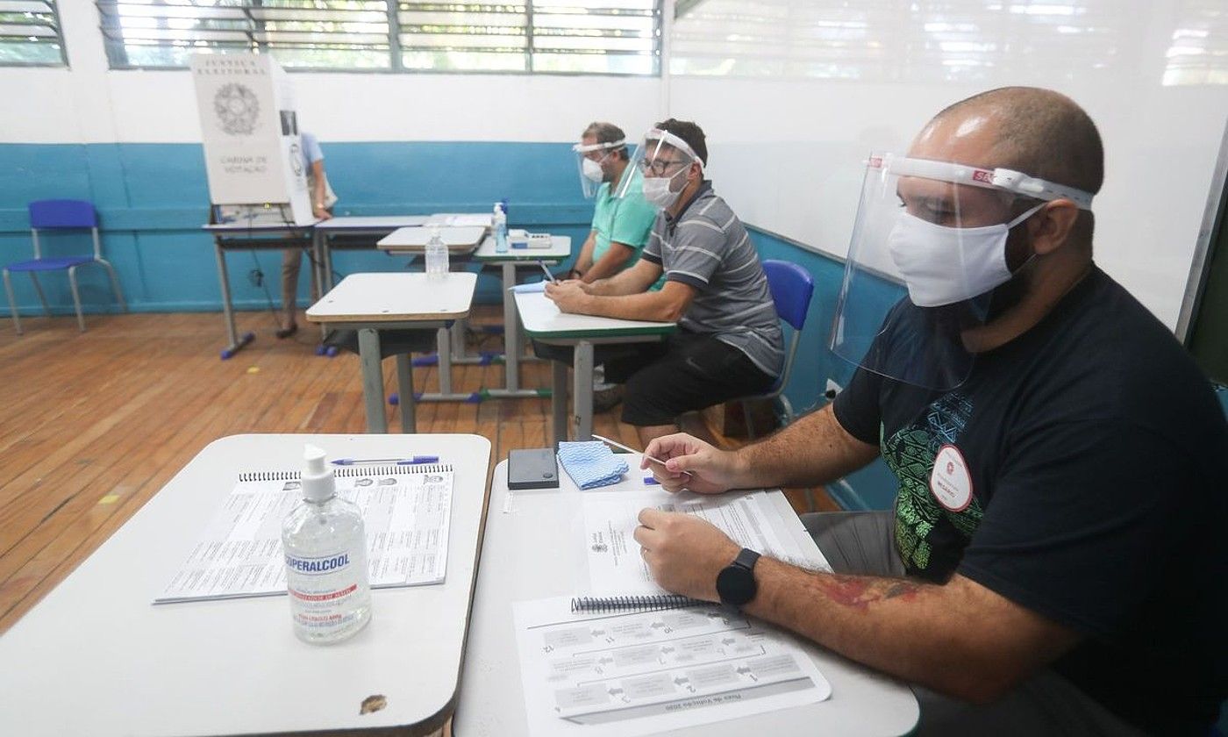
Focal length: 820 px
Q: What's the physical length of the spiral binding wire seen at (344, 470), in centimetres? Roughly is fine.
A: 26 centimetres
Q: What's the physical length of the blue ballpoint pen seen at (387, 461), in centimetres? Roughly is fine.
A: 14 centimetres
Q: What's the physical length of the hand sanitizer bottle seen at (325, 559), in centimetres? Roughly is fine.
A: 17 centimetres
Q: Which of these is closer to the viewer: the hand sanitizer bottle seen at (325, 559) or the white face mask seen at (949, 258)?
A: The hand sanitizer bottle
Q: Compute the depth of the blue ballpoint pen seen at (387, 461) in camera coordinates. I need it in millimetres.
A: 1063 millimetres
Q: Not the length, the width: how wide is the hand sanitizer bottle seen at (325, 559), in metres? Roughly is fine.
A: 0.07 metres
